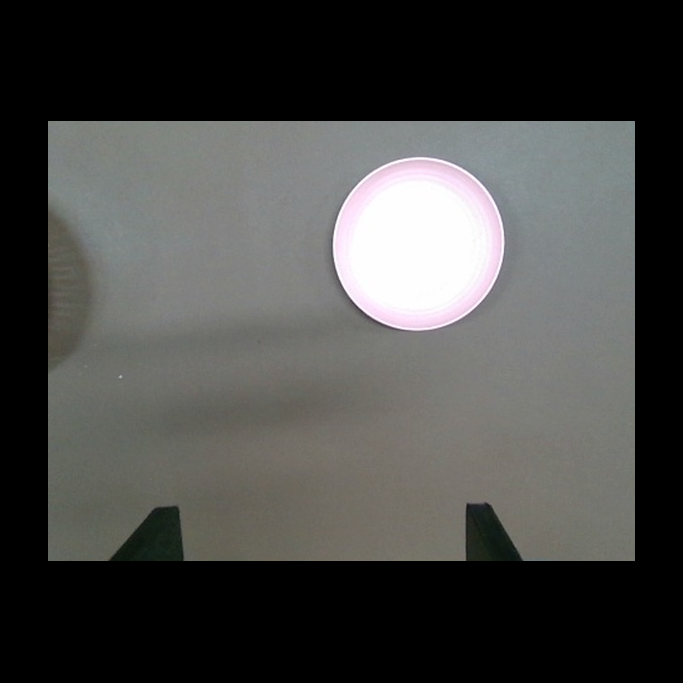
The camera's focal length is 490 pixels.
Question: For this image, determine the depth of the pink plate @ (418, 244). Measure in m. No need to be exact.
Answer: 0.57

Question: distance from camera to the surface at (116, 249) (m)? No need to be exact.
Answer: 0.60

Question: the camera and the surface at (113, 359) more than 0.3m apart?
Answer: Yep.

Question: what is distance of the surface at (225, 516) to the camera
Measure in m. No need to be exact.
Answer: 0.66

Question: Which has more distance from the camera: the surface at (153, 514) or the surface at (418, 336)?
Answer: surface at (418, 336)

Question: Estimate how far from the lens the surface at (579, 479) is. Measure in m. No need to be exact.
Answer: 0.62

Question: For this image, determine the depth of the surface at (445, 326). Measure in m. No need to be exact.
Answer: 0.59

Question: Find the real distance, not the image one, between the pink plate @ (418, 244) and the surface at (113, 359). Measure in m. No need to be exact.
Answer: 0.41

